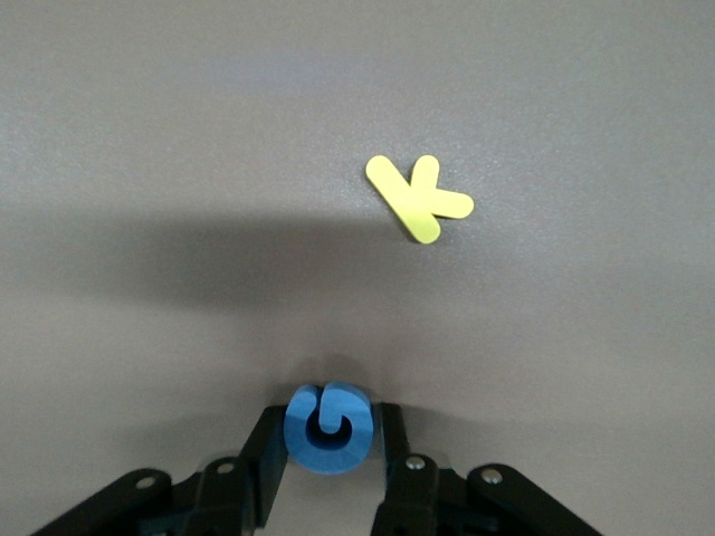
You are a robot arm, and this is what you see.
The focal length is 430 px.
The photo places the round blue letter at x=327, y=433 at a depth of 14.9 cm.
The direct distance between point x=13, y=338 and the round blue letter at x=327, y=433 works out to 11.4 cm.
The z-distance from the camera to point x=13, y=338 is 14.9 cm.
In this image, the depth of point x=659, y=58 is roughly 14.0 cm.
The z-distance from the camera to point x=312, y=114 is 14.1 cm.
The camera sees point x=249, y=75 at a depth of 14.0 cm.
